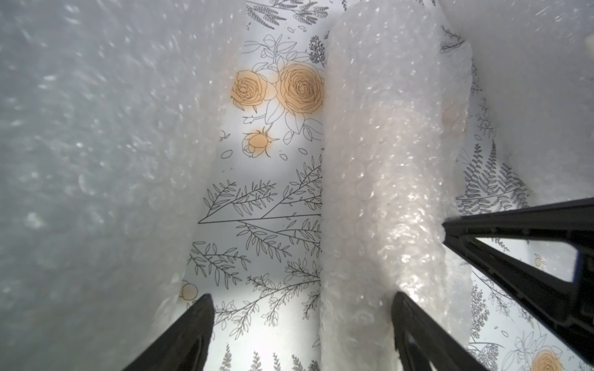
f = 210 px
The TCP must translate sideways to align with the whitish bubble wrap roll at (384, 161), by 45 millimeters to the right.
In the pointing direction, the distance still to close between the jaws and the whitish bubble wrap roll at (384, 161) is 41 millimeters.
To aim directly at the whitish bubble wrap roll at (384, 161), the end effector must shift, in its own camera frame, up.
